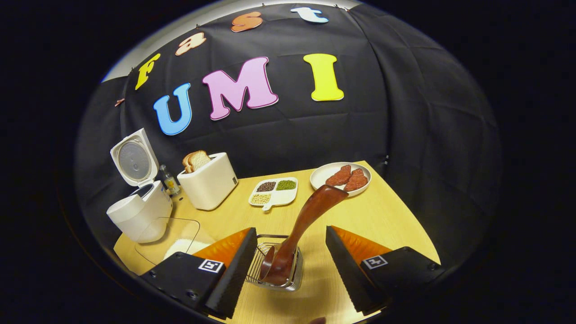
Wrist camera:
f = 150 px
Q: Report the depth value at point [222, 100]. Use centimeters.
A: 58.2 cm
Q: Point [403, 205] — depth? Use centimeters.
A: 26.5 cm
Q: Taking point [348, 166] as the reference, how far behind it is point [224, 120] in depth? Use centimeters.
A: 14.0 cm
